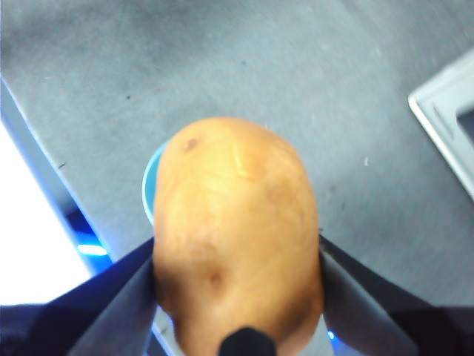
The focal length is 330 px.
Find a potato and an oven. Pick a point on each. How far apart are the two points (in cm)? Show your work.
Potato: pixel (238, 222), depth ≈ 9.2 cm
Oven: pixel (449, 112), depth ≈ 35.2 cm
Difference in the image plane ≈ 23.2 cm
Depth difference = 35.2 − 9.2 = 26.0 cm
Distance = √(difference in the image plane² + depth difference²) = √(23.2² + 26.0²) = 34.8 cm
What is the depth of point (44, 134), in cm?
38.7
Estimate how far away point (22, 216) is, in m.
0.373
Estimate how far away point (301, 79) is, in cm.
41.9
